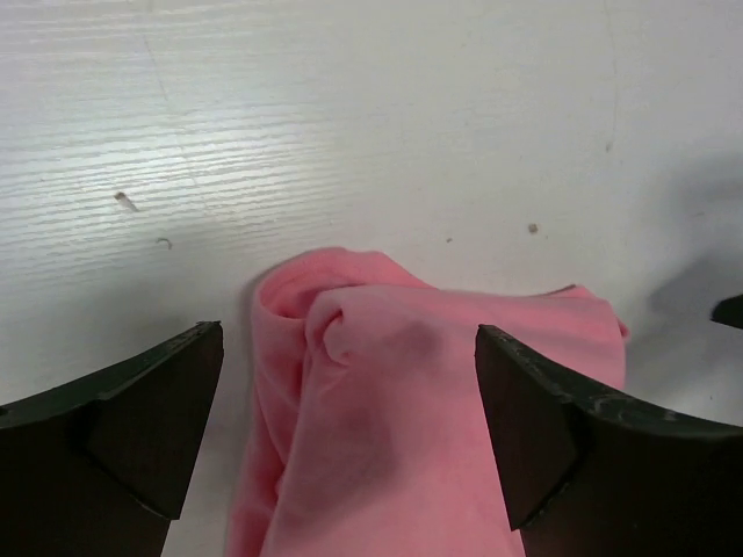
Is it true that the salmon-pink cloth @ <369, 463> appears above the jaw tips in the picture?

no

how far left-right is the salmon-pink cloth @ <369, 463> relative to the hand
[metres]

0.008 metres to the right

